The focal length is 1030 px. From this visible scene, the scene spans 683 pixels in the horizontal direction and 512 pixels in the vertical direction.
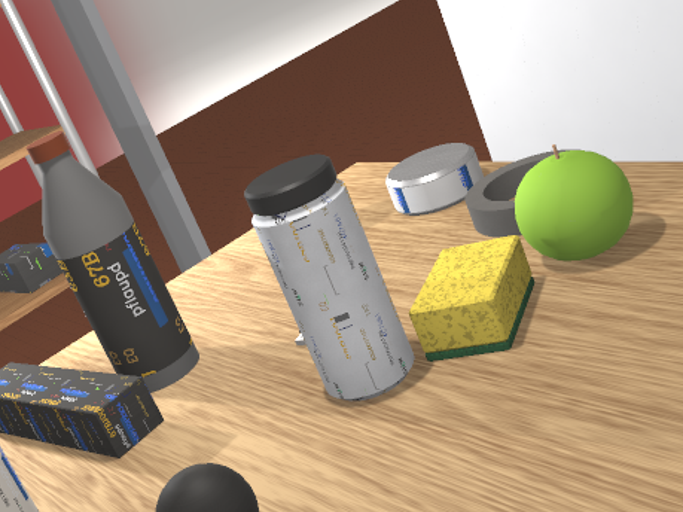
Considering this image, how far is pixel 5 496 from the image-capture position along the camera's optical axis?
24.01 inches

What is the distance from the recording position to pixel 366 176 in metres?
1.10

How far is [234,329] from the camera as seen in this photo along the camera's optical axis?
85.6cm

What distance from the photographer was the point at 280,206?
0.61 meters

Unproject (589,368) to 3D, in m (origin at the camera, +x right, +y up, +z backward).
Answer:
(0.143, -0.065, -0.605)

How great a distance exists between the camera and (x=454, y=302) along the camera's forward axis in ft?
2.15

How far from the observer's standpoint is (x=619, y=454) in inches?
20.61

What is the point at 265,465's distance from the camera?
2.097 ft

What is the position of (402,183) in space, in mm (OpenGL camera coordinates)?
(54, 64, -925)

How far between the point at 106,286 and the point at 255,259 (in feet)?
0.81

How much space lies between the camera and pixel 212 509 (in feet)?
1.74

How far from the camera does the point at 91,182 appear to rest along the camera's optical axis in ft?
2.51

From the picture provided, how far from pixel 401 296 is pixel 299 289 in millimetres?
171

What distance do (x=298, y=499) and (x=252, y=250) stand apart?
0.46 m

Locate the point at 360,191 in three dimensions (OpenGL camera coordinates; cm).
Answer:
(1.9, 6.6, -106.2)
